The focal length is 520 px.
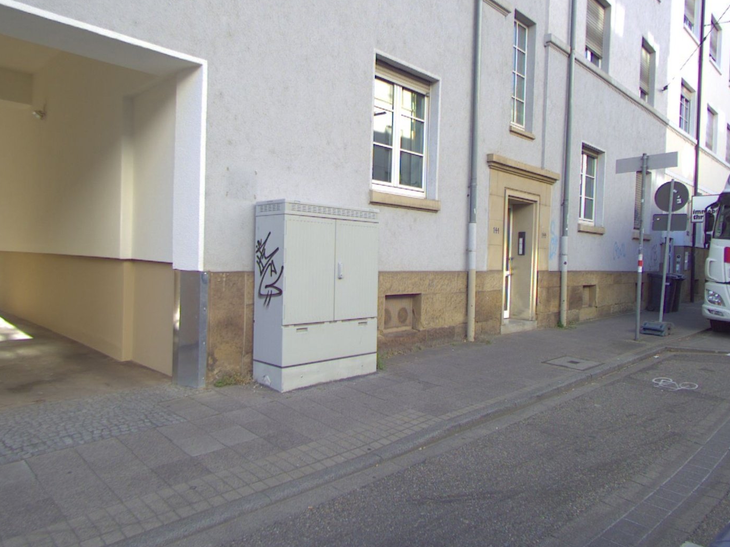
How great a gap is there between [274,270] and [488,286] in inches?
188

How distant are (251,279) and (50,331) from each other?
4452 millimetres

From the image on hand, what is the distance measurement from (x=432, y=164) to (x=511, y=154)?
2.13 metres

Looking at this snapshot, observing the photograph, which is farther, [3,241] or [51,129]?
[3,241]

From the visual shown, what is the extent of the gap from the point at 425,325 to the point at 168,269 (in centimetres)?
376

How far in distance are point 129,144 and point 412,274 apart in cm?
402

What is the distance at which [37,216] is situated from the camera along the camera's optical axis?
8.39m

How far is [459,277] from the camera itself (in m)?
8.27

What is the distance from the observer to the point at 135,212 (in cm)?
602

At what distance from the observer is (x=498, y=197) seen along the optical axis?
9.09 m

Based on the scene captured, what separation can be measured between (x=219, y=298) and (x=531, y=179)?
272 inches

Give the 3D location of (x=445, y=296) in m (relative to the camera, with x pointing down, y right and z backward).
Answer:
(0.34, 1.21, -8.00)

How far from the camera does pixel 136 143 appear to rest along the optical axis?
5982 mm

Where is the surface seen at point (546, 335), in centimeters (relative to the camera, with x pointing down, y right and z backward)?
(103, 313, -931)

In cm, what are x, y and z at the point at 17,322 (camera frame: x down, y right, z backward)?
(80, -591, -849)

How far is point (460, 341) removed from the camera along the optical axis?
8112mm

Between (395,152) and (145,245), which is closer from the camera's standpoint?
(145,245)

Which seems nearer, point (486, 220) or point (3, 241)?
point (486, 220)

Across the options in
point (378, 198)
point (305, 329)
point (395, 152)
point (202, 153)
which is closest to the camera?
point (202, 153)

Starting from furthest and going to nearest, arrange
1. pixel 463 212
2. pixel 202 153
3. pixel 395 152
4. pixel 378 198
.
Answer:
pixel 463 212 → pixel 395 152 → pixel 378 198 → pixel 202 153

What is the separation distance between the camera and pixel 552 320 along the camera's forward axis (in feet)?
35.4

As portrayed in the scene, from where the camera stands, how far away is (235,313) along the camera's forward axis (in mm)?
5284

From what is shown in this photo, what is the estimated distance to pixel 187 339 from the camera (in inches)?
200
